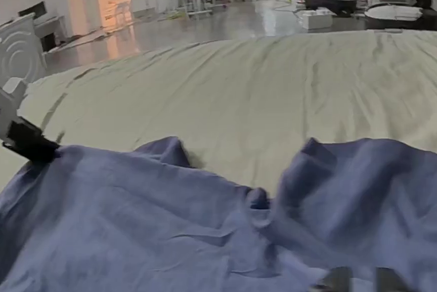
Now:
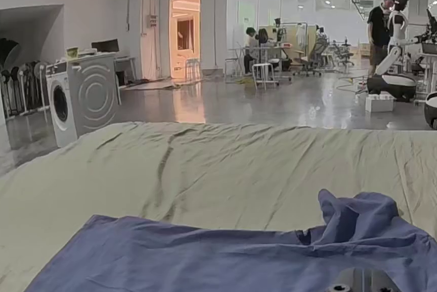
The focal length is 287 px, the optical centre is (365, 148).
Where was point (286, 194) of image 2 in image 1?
[161, 115]
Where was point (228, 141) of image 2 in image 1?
[124, 71]
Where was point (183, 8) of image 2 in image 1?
out of view
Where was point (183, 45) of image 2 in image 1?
out of view
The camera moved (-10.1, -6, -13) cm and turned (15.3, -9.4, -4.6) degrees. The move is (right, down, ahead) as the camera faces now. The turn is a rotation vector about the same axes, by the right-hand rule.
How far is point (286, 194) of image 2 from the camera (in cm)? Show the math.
Same point in image 1: (161, 115)
Lens distortion: too large to triangulate
Estimated depth ≈ 57.7 cm
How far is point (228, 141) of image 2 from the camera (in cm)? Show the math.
Same point in image 1: (124, 71)
Lens distortion: too large to triangulate
Estimated depth ≈ 86.0 cm
